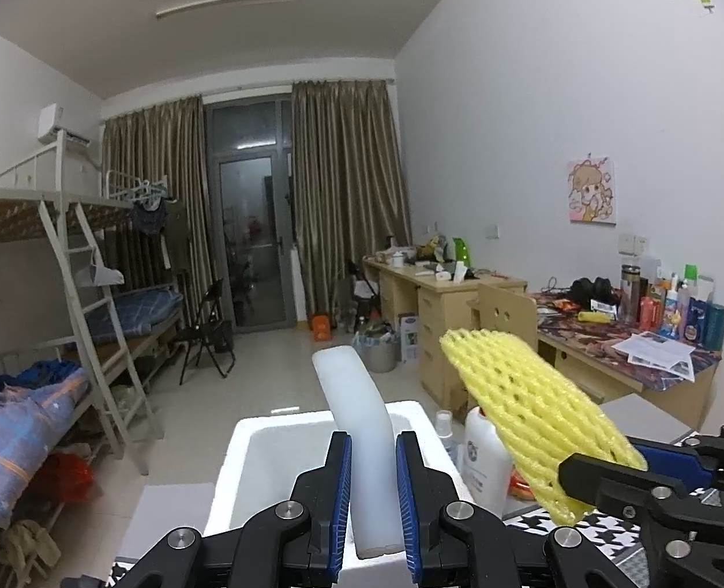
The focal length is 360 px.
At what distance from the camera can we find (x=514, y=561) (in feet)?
0.173

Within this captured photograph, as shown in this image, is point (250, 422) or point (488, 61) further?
point (488, 61)

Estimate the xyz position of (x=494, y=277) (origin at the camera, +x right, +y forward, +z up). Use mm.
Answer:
(808, 2079, 117)

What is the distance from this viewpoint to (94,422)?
5.603 ft

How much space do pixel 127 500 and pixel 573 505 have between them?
6.124 ft

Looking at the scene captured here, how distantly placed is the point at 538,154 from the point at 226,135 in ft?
10.506

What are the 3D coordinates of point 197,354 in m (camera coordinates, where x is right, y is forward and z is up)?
(-1.540, 3.026, -0.516)

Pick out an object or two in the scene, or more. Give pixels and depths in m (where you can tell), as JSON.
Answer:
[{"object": "poster", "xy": [591, 191], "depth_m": 1.331}, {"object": "white foam strip", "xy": [355, 410], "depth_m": 0.133}, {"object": "ladder", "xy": [78, 324], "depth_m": 1.257}, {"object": "white foam box", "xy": [254, 461], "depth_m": 0.265}, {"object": "pale tiled floor", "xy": [277, 369], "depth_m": 2.795}, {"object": "glass door", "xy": [249, 249]}]

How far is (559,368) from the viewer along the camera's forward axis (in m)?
0.950

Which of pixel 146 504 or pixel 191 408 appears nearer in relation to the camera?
pixel 146 504

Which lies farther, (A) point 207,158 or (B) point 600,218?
(A) point 207,158

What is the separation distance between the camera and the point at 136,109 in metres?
3.022

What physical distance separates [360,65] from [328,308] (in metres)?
2.842

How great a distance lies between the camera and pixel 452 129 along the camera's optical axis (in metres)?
2.586

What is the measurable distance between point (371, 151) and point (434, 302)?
2395 mm

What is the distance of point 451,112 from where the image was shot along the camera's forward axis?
100.28 inches

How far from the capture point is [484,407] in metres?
0.147

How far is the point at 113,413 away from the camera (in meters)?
1.347
